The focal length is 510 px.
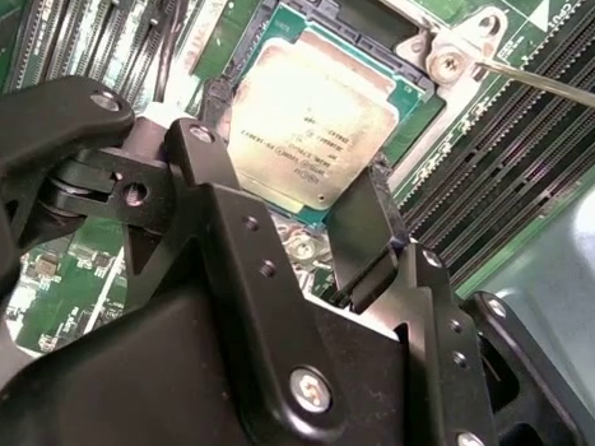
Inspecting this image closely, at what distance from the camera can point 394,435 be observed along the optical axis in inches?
3.07

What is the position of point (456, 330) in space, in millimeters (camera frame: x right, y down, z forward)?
(32, 22, 104)

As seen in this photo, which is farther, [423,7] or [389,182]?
[389,182]

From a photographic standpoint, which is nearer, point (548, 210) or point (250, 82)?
point (250, 82)

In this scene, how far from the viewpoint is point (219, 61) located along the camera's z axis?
0.442 feet

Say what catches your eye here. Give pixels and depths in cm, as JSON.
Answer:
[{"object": "thin metal lever", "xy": [567, 94], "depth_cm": 11.0}, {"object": "cpu", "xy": [319, 111], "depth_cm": 13.6}]

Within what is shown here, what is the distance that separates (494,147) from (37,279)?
163mm

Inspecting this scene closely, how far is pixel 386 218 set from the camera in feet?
0.45

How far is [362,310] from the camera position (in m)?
0.13

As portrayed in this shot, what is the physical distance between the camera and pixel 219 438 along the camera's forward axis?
61 millimetres

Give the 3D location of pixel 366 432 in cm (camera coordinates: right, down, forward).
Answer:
(1.0, 3.1, 7.5)

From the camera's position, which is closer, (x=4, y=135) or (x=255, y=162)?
(x=4, y=135)

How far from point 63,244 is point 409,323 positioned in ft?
0.41

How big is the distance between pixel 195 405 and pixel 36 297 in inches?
5.87

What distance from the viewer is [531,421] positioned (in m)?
0.10

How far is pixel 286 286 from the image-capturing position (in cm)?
8.2

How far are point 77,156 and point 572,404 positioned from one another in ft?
0.37

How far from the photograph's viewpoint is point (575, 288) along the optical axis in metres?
0.16
